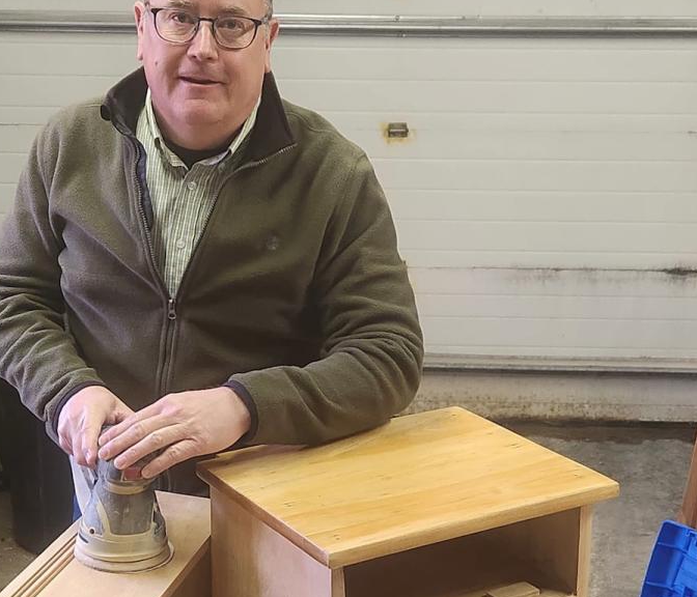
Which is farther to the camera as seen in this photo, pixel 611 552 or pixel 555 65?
pixel 555 65

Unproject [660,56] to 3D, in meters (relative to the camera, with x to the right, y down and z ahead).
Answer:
(1.18, -0.92, 3.96)

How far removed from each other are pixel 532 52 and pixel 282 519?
3.01 m

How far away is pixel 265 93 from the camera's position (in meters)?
1.78

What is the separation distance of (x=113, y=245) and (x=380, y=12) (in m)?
2.49

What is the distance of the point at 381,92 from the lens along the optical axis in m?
4.04

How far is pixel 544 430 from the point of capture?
14.2ft

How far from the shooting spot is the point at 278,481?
1.48 meters

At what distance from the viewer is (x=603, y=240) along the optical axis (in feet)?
13.6

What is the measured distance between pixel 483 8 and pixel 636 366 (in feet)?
5.11

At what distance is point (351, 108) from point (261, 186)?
2.38m

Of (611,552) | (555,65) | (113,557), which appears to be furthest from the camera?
(555,65)

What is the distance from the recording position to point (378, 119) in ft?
13.4

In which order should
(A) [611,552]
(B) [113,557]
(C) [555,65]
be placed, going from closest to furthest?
1. (B) [113,557]
2. (A) [611,552]
3. (C) [555,65]

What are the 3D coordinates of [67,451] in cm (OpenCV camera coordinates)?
(-43, 24, 161)

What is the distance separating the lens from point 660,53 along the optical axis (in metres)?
3.96

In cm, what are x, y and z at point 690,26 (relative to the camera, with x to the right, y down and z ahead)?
(128, -102, 392)

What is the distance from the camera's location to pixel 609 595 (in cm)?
301

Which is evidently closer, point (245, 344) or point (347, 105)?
point (245, 344)

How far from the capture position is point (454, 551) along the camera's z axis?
1.69 m

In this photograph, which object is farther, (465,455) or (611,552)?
(611,552)

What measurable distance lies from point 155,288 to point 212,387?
190 millimetres

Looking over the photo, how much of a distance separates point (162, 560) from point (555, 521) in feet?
1.96
